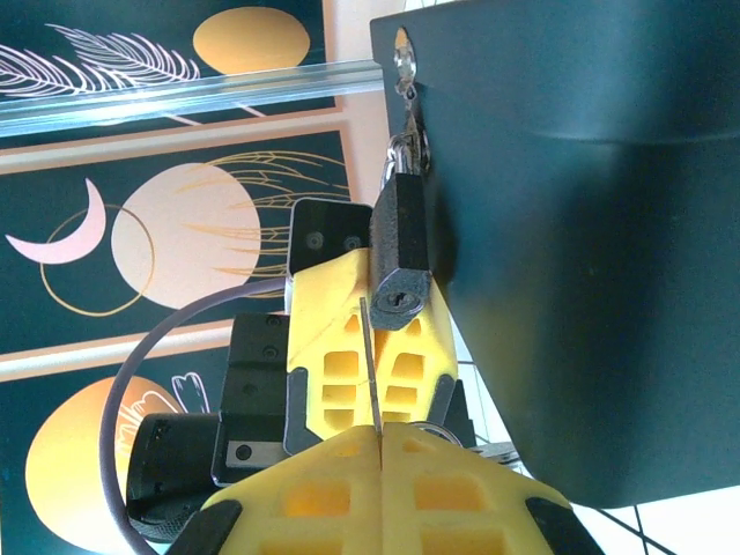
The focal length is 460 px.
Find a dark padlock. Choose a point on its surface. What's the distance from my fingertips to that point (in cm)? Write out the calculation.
Where the fingertips would meet: at (379, 450), depth: about 9.3 cm
Dark padlock: at (399, 260), depth: about 11.6 cm
Forward = object depth - fingertip depth = 11.6 - 9.3 = 2.3 cm
Right of the fingertips: about 0.6 cm
Down from the fingertips: about -4.0 cm
Total distance = sqrt(forward^2 + right^2 + down^2) = sqrt(2.3^2 + 0.6^2 + (-4.0)^2) = 4.7 cm
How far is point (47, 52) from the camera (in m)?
0.664
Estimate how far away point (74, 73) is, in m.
0.711
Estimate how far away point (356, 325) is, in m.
0.123
